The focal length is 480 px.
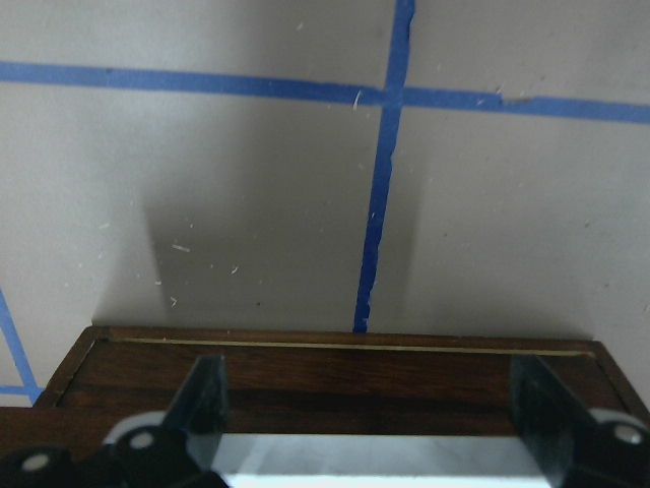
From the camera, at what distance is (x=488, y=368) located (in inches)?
11.95

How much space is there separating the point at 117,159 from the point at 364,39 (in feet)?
0.477

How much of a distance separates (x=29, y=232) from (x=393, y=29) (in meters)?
0.238

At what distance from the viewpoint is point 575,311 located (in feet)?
1.031

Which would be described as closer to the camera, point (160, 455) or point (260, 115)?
point (160, 455)

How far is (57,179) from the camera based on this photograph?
26.5 centimetres

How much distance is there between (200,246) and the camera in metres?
0.288

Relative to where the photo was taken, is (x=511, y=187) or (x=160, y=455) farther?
(x=511, y=187)

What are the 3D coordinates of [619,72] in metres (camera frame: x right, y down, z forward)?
(0.141, -0.084, 0.233)

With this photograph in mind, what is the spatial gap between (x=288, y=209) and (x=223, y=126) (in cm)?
5.9

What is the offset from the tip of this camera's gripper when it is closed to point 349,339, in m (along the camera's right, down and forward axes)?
(0.000, 0.026, 0.160)

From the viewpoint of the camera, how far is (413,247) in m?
0.288

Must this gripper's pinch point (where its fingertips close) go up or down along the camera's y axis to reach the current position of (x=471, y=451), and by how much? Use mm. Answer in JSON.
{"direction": "down", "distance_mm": 31}

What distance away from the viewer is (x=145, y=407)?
267 millimetres

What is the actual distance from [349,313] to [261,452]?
0.171 meters

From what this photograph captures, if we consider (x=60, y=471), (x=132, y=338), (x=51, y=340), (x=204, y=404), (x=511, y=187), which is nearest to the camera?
(x=60, y=471)

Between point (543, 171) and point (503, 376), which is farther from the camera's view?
point (503, 376)

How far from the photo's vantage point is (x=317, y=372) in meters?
0.295

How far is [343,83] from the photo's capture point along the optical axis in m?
0.237

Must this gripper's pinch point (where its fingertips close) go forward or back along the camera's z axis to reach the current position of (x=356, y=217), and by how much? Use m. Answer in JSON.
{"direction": "forward", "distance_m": 0.118}

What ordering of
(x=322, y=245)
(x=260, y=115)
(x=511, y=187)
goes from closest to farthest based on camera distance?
(x=260, y=115), (x=511, y=187), (x=322, y=245)

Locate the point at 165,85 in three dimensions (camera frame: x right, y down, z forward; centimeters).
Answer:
(-8.4, -7.8, 23.7)

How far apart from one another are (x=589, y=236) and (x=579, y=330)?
7.7 cm

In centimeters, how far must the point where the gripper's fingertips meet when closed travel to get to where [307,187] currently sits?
13.1

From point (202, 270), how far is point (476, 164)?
0.175 metres

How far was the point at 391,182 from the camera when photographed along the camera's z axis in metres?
0.265

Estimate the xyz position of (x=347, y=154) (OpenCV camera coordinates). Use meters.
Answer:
(0.008, -0.048, 0.256)
